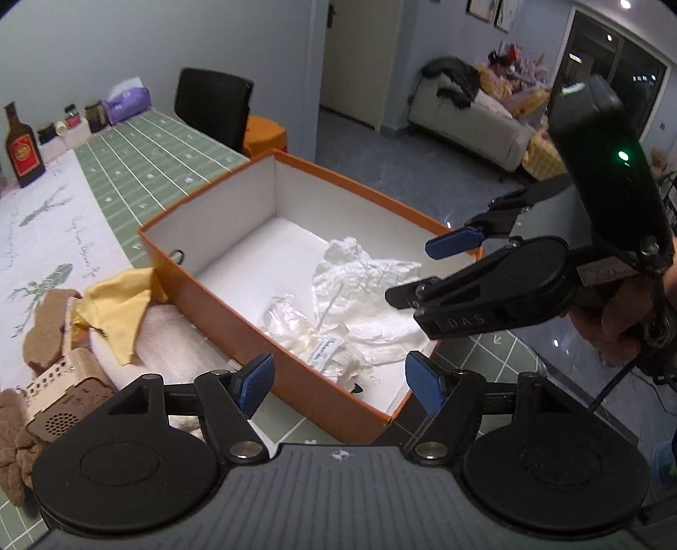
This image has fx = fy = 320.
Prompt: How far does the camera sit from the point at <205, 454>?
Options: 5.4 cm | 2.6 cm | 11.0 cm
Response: 5.4 cm

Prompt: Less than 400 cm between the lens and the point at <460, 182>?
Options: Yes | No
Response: Yes

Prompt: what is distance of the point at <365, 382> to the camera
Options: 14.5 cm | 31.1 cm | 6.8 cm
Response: 31.1 cm

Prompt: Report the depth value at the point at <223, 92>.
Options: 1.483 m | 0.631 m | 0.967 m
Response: 0.631 m

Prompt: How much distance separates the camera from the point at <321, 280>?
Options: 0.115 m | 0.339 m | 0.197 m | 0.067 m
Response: 0.339 m

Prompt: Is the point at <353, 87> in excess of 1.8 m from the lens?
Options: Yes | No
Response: Yes

